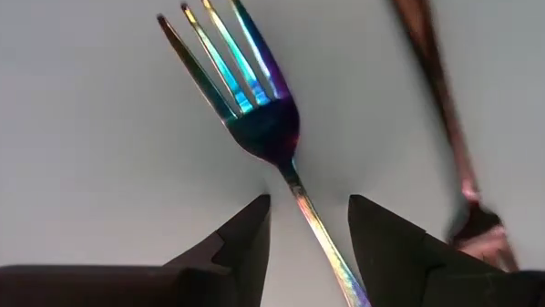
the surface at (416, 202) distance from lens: 115 mm
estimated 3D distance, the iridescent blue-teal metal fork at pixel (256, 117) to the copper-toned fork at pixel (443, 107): 64 mm
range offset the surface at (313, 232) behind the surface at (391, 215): 32 mm
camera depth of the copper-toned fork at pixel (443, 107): 98 mm
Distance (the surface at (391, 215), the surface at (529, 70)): 70 mm
